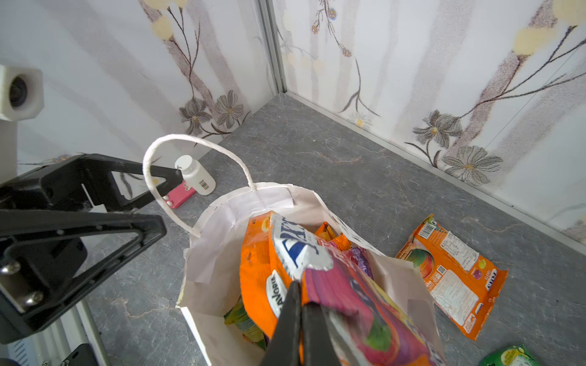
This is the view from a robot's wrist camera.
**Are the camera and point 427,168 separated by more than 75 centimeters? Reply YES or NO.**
NO

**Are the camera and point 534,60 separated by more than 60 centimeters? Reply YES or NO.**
NO

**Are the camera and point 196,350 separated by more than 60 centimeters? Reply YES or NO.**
NO

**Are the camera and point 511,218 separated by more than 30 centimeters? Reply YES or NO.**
YES

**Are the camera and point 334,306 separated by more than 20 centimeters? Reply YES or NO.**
NO

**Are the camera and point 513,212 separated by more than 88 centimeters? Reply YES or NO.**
NO

